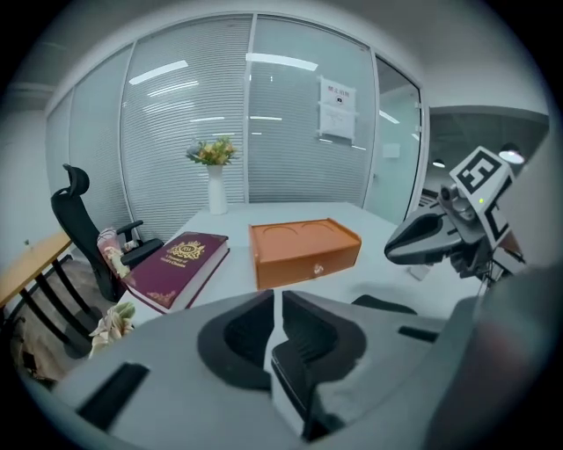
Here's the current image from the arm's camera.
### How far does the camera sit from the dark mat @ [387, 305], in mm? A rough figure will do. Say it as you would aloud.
one hundred ninety-two millimetres

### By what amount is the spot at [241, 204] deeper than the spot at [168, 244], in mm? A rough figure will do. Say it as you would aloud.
five hundred twelve millimetres

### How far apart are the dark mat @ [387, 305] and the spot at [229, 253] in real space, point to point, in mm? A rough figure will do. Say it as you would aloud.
three hundred eighty-seven millimetres

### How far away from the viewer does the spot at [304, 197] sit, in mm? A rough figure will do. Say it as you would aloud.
one thousand fifty-nine millimetres

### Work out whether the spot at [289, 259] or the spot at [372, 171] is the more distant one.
the spot at [372, 171]

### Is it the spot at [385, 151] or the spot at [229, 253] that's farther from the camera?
the spot at [385, 151]

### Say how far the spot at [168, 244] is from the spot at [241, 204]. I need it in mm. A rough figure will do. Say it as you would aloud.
five hundred forty-four millimetres

